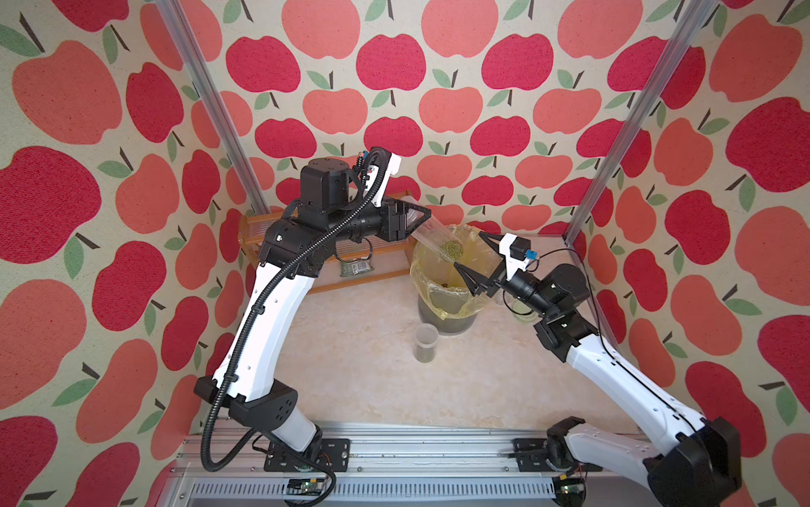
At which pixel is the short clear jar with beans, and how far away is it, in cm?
(426, 343), 82.2 cm
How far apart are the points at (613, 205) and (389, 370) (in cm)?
88.9
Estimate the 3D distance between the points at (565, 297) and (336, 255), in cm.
39.3
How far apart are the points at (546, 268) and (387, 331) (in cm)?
63.0
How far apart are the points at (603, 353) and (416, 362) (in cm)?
51.5
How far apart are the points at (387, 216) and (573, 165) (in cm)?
84.4
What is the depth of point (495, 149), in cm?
100.8
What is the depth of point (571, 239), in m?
1.25
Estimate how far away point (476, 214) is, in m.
1.20
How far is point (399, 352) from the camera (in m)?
0.93
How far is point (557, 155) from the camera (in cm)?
101.2
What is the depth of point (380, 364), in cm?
90.5
